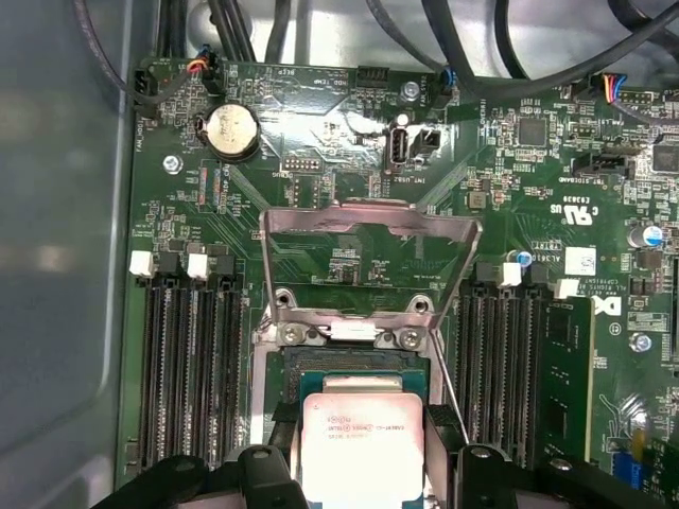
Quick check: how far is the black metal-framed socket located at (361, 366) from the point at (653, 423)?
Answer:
Around 5.0 in.
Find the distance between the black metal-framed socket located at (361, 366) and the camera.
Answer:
Around 6.1 in.
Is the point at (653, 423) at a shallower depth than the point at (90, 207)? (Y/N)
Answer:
N.
